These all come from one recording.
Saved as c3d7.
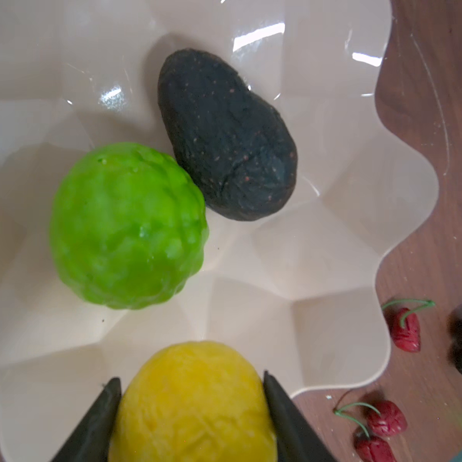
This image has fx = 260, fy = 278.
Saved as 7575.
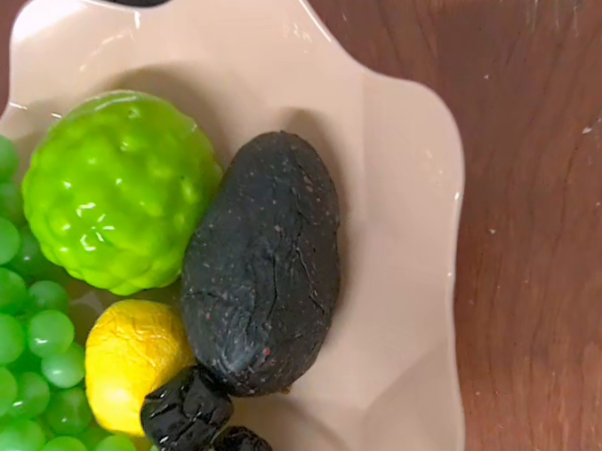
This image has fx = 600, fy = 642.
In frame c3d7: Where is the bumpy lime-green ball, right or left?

left

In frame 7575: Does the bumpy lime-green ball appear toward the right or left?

left

